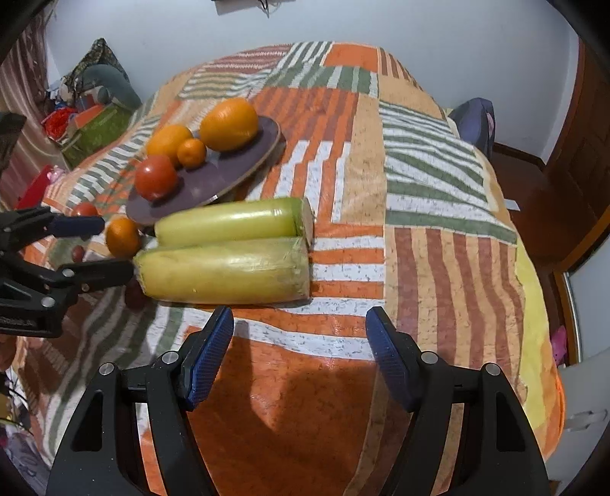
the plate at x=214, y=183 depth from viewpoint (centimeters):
21.3
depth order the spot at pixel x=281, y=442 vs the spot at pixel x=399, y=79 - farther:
spot at pixel x=399, y=79
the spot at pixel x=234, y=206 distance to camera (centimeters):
15.2
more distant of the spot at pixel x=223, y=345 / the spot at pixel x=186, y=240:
spot at pixel x=186, y=240
